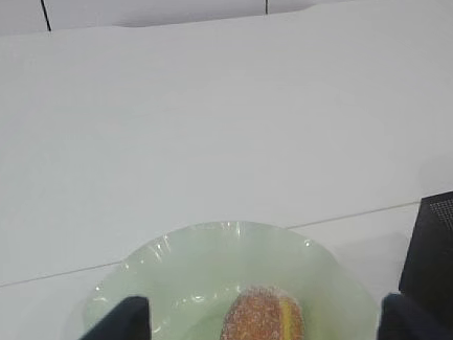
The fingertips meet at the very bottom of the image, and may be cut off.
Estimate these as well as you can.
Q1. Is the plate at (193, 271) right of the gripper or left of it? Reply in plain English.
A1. I'm going with left.

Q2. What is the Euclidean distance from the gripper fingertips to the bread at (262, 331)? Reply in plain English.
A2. Approximately 24.8 centimetres.

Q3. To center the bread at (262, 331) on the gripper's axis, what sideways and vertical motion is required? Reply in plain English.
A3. You'd move 0.1 centimetres to the right and 14.5 centimetres down.

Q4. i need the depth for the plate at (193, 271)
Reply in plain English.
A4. Roughly 45.1 centimetres.

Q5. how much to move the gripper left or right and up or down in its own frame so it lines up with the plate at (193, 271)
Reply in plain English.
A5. The in-plane displacement from the gripper axis to the plate at (193, 271) amounts to 5.9 centimetres to the left and 15.0 centimetres down.

